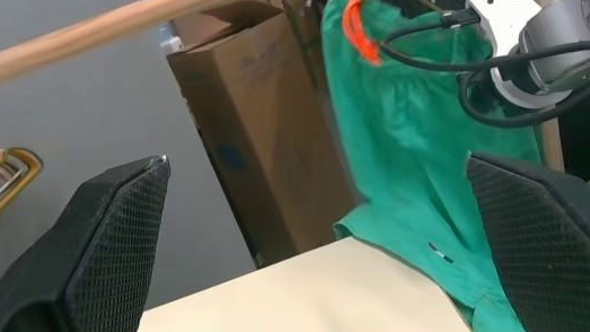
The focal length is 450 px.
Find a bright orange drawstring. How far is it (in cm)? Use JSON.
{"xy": [355, 2], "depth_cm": 46.9}
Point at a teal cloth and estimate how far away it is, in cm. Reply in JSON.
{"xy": [408, 134], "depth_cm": 47.3}
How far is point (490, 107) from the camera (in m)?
0.35
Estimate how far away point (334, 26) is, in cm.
48.9
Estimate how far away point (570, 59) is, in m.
0.27
